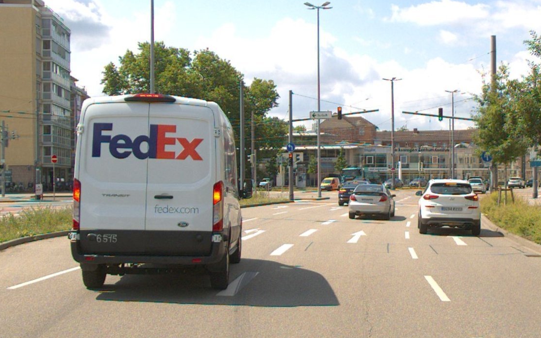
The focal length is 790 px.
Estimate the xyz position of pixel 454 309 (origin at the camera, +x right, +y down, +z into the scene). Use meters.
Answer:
(2.26, 1.65, 9.53)

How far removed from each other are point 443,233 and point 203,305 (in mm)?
15344

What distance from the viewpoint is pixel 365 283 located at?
12101 millimetres

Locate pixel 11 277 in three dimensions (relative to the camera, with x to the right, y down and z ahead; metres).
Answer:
(-3.99, 1.60, 12.54)

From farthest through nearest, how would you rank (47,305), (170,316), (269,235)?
(269,235) > (47,305) > (170,316)

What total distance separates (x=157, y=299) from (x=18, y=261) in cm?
566

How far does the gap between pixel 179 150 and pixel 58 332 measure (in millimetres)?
2826

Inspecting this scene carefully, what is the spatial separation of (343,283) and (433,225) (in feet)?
40.8

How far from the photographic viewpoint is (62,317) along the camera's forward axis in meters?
9.13

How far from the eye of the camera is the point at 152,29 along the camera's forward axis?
1296 inches

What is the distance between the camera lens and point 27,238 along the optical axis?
61.5 feet

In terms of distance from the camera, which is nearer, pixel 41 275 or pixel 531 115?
pixel 41 275

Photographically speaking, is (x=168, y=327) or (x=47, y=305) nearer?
(x=168, y=327)

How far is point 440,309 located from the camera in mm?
9632

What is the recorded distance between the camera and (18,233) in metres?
19.1

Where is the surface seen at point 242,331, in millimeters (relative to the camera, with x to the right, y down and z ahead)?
(-282, 1591, 8091)

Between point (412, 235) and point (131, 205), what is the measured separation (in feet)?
47.4

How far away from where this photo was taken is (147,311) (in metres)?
9.33

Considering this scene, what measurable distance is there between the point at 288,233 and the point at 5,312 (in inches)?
565

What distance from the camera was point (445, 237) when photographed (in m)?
21.8

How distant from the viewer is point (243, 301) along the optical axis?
398 inches

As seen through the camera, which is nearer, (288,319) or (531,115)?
(288,319)

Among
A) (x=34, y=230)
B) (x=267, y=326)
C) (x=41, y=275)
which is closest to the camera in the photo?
(x=267, y=326)
